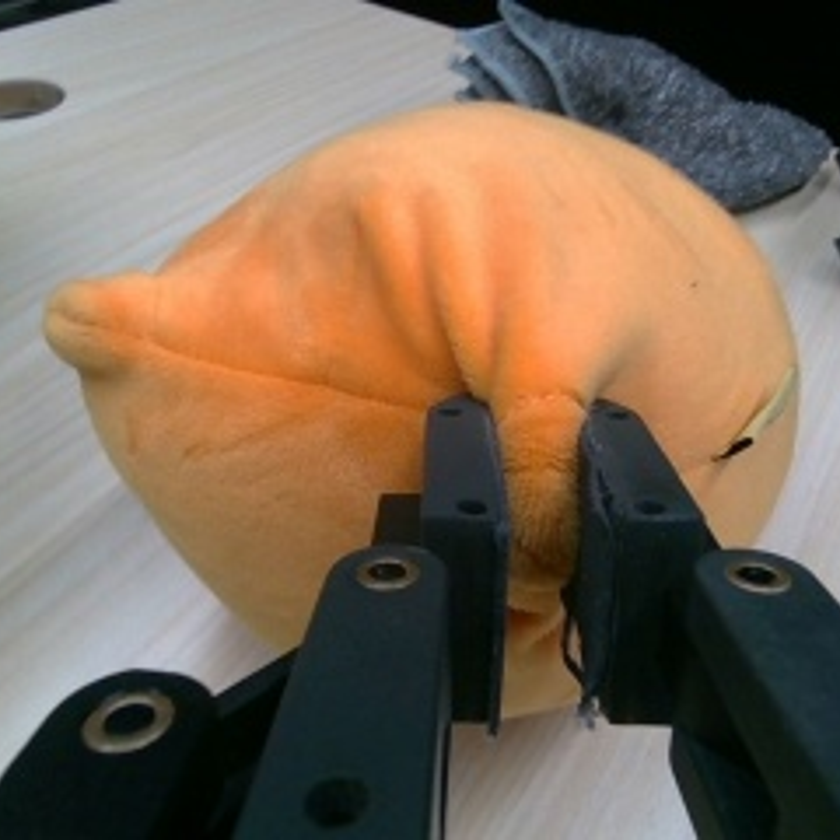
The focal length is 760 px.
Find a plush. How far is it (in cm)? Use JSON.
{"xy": [481, 253], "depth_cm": 11.3}
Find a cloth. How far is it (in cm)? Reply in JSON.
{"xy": [600, 78], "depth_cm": 34.3}
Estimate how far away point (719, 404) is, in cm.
13.1
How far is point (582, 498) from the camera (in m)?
0.091
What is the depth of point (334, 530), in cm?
11.7
